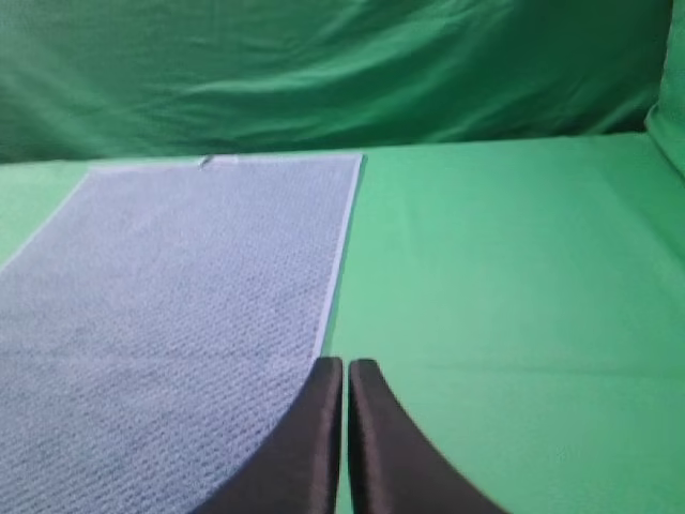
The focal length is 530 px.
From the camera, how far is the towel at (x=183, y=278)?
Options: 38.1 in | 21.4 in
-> 21.4 in
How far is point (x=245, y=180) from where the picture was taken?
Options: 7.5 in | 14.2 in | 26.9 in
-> 26.9 in
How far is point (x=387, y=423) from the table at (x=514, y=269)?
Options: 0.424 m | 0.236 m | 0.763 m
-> 0.424 m
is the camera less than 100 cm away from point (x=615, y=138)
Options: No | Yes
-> Yes
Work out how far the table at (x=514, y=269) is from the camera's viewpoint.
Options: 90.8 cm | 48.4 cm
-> 48.4 cm
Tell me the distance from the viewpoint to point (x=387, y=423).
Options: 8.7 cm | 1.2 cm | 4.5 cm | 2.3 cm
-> 8.7 cm
